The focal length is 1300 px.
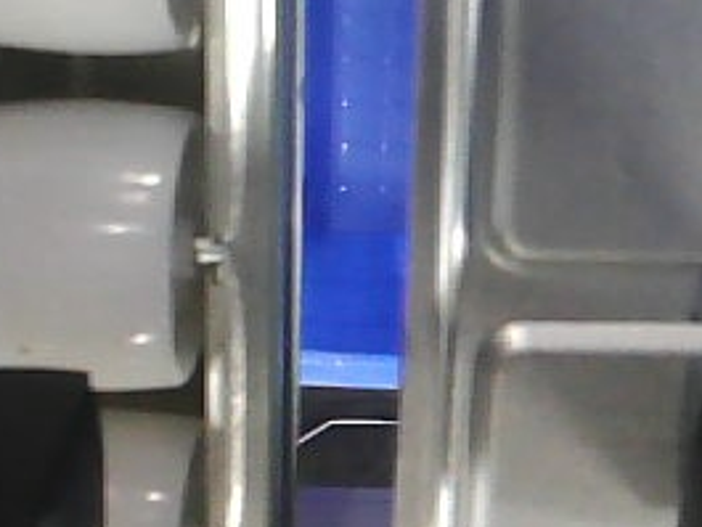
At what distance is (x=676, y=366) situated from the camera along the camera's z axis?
0.409 feet

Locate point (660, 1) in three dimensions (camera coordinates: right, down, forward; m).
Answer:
(0.027, -0.023, 0.112)

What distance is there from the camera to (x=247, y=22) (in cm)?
13.4

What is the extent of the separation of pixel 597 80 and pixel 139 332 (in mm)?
54

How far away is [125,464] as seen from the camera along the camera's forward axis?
14.7 cm

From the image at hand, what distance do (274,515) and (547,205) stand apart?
0.06m

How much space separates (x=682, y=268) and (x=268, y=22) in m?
0.05

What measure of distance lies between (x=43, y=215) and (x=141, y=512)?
0.04 m

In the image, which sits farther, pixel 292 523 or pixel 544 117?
pixel 292 523

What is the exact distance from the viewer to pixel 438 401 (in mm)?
124

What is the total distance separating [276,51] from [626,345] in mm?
47

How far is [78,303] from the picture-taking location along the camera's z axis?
0.13 m

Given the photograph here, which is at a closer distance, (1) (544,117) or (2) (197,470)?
(1) (544,117)

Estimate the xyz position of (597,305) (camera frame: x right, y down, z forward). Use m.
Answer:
(0.023, 0.004, 0.122)

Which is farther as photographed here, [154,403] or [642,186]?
[154,403]

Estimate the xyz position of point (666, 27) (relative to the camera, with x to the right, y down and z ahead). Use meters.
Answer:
(0.027, -0.021, 0.113)

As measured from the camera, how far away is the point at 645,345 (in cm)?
12.4

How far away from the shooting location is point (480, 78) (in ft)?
0.37

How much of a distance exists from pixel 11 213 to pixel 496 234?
0.05 m

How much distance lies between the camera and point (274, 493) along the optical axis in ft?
0.51

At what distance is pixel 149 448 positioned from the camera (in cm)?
14.8
